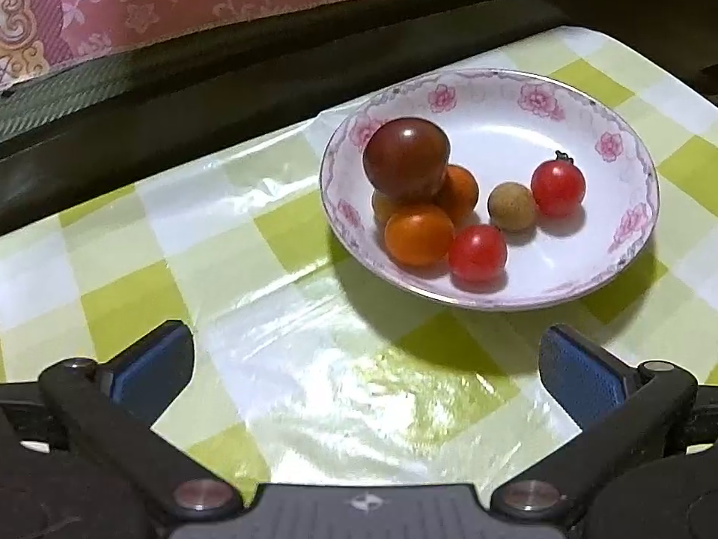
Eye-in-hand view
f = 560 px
- Moving the orange fruit near (421,232) only sideways to close the gap with the red cherry tomato near (558,184), does it go left or right?
- right
- Suppose the picture is spun 180°: on which side of the orange fruit near (421,232) does the red cherry tomato near (558,184) land, left or right?
- left
